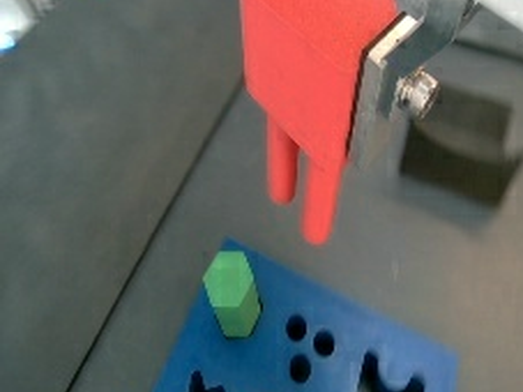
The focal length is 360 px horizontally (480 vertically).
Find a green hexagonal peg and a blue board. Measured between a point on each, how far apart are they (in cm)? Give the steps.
Green hexagonal peg: pixel (231, 284), depth ≈ 29.1 cm
Blue board: pixel (344, 377), depth ≈ 30.0 cm
Gap in the image plane ≈ 11.1 cm
Depth gap = 30.0 − 29.1 = 0.9 cm
Straight-line distance = √(gap in the image plane² + depth gap²) = √(11.1² + 0.9²) = 11.1 cm
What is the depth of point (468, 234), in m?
0.412
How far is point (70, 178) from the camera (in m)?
0.379
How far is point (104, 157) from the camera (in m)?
0.406
